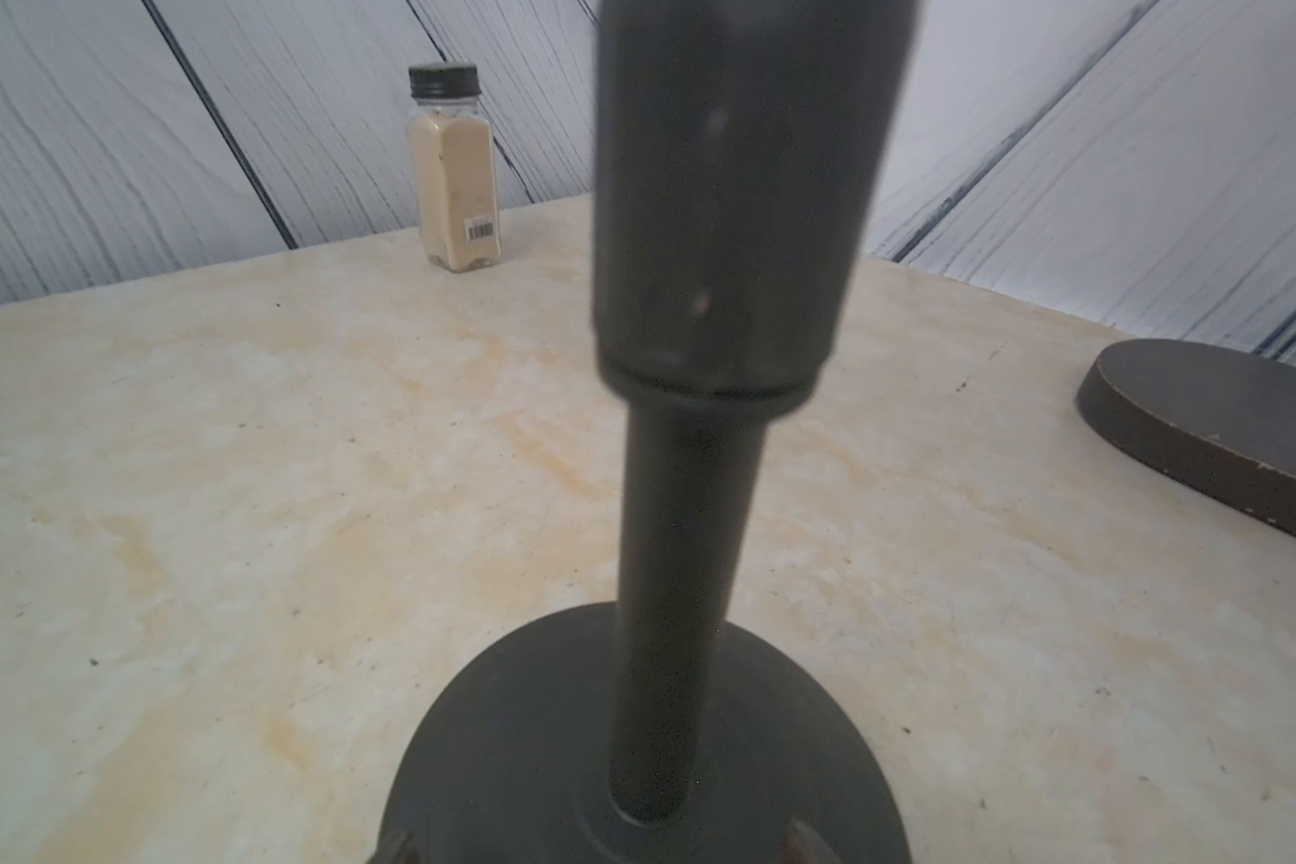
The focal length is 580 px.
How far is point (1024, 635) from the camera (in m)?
0.18
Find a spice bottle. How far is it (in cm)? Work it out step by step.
Location: (447, 123)
Edge pixels: (415, 171), (493, 161)
Size in the image = sqrt((493 - 415)^2 + (171 - 161)^2) = 79 px
Physical size: about 4.9 cm
Distance from the camera = focal length * physical size / size in the image = 580 * 4.9 / 79 = 36.0 cm
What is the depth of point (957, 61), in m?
0.40
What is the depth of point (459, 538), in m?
0.20
